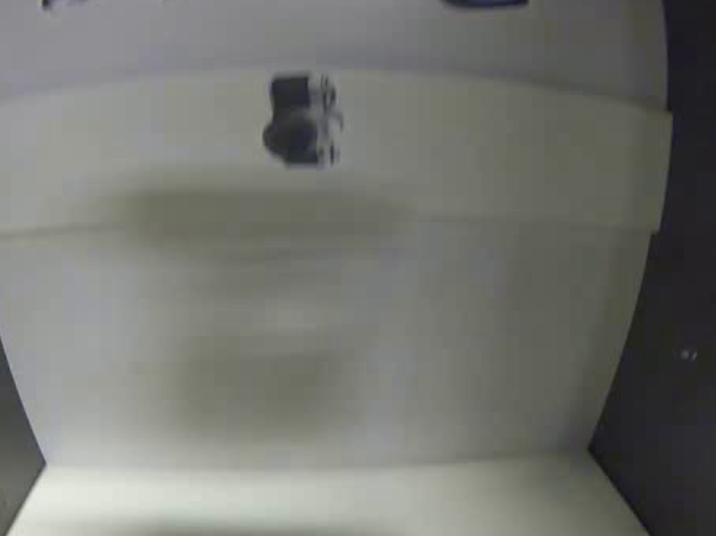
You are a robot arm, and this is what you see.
Find the cabinet floor and give the pixel. Not visible? Then just say absent.
<318, 509>
Is the surface at <359, 241> at less than 50 cm from the camera? Answer yes or no.
yes
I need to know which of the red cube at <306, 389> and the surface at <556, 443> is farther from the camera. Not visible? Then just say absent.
absent
Where in the image do you see a small dark blurred fitting, and how far from the camera (in cm)? Not visible? Then just say absent.
<302, 118>, 21.2 cm
